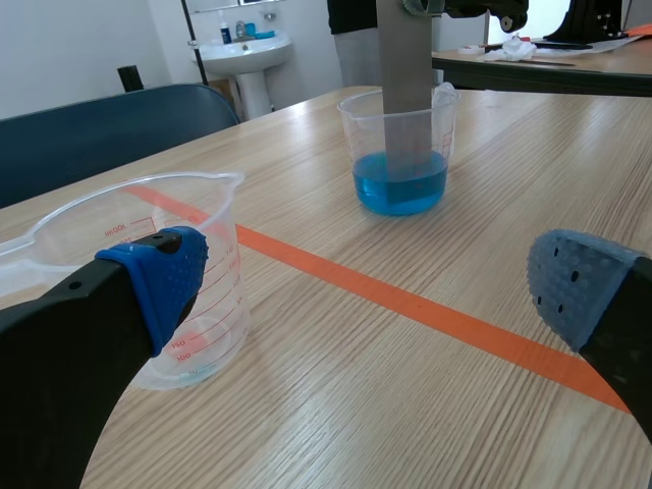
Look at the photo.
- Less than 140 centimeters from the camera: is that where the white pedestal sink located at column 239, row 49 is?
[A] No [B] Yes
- [A]
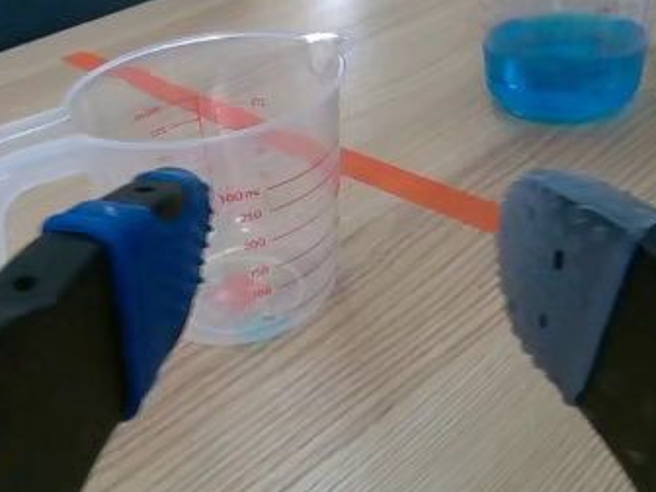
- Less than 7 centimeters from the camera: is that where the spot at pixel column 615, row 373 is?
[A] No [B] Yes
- [A]
